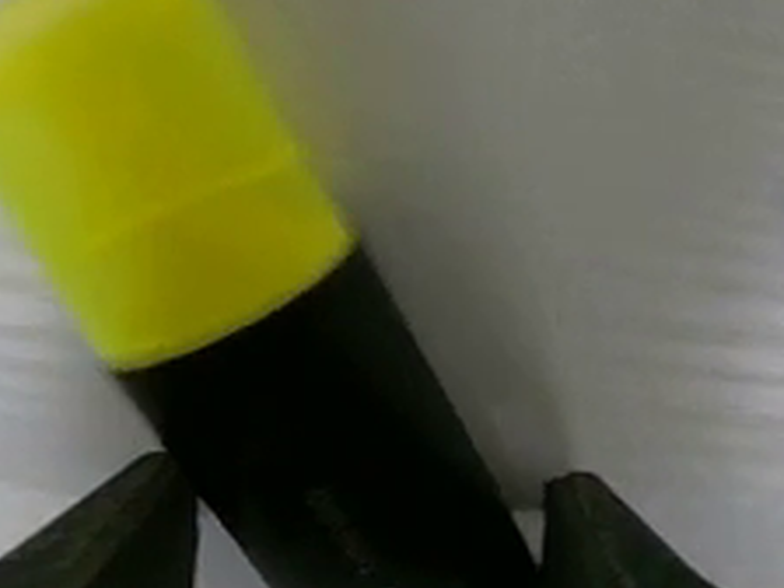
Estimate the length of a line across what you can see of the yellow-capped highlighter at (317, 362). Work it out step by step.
Real size: about 2.5 cm
Edge pixels: (176, 458), (396, 309)
Size in pixels = sqrt((396 - 176)^2 + (458 - 309)^2) = 266 px
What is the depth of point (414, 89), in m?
0.128
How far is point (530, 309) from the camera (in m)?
0.140
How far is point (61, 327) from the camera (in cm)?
13.9
